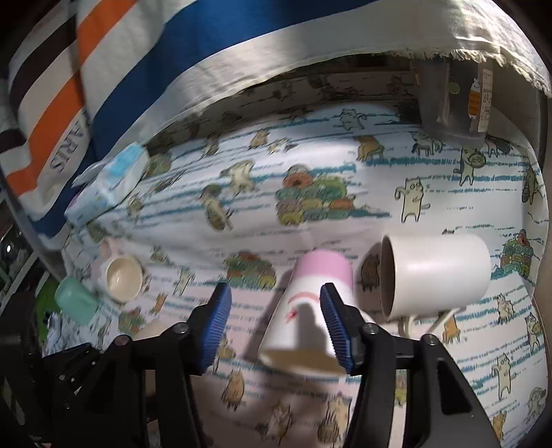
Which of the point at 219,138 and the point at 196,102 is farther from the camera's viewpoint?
the point at 219,138

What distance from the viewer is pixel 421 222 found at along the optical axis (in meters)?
0.183

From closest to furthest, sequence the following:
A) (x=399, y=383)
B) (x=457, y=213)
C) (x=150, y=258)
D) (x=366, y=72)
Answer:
1. (x=399, y=383)
2. (x=457, y=213)
3. (x=366, y=72)
4. (x=150, y=258)

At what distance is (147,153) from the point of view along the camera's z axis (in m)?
0.301

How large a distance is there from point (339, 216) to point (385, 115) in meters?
0.137

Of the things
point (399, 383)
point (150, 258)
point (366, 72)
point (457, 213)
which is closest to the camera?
point (399, 383)

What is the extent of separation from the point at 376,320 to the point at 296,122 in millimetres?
243

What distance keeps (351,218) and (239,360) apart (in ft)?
0.621

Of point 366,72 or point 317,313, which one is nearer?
point 317,313

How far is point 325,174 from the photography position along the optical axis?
17.3 centimetres

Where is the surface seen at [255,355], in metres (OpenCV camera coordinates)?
(-0.022, 0.131, 0.197)

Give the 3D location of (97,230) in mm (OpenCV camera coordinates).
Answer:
(-339, -4, 294)

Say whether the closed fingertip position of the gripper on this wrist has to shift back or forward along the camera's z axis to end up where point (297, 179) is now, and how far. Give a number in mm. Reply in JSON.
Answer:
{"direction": "forward", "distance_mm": 50}

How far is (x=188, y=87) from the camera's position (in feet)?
0.527

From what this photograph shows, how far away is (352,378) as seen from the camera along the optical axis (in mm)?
151

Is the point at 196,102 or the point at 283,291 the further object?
the point at 283,291

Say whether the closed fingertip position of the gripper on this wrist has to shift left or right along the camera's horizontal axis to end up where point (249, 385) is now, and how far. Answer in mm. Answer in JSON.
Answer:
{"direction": "left", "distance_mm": 28}

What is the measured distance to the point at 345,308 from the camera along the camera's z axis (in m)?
0.090

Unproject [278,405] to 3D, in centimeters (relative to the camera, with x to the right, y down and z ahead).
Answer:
(0.2, 16.2, 14.8)

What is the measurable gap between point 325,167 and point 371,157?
0.041 m

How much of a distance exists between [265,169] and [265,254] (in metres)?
0.110

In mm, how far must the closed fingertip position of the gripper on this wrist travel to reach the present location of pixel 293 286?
51

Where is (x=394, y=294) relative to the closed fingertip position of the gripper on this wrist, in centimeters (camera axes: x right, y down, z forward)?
(9.5, 1.4, 1.8)

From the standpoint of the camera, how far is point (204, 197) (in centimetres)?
20.8

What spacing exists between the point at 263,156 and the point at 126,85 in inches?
8.88

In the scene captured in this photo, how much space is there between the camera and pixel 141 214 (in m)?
0.242

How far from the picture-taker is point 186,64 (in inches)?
5.53
